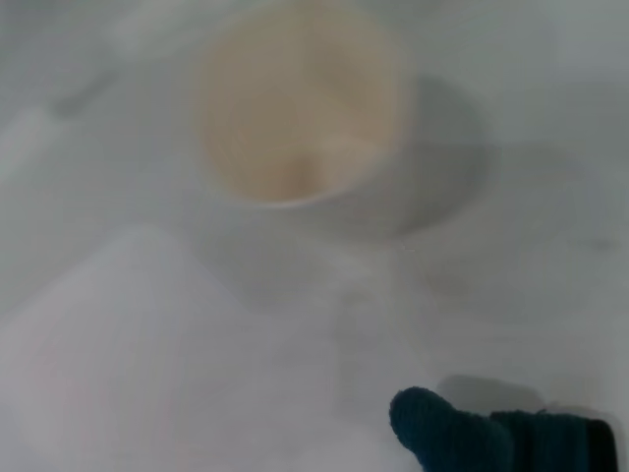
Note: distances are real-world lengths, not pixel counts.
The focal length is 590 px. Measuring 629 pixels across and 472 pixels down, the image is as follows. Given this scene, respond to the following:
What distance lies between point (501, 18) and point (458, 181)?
8.0cm

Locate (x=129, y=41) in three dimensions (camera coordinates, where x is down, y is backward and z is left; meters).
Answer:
(-0.109, -0.335, 0.107)

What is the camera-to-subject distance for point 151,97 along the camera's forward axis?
32.2 centimetres

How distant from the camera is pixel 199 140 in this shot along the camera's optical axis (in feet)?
1.003

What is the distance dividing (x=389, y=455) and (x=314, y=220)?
105 mm

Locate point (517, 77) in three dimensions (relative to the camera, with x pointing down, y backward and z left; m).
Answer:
(-0.070, -0.263, -0.086)

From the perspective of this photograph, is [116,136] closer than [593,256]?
No

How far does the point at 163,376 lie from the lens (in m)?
0.275

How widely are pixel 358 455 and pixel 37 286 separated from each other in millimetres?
185

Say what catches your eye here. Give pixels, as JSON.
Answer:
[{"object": "blue rag", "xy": [463, 433]}, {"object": "cup", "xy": [294, 99]}]

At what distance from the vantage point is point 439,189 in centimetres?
25.9

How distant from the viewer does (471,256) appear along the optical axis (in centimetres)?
24.7

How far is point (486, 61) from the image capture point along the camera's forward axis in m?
0.269

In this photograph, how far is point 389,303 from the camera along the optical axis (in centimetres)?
25.3

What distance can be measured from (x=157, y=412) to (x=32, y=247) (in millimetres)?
117

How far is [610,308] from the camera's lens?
0.231 metres
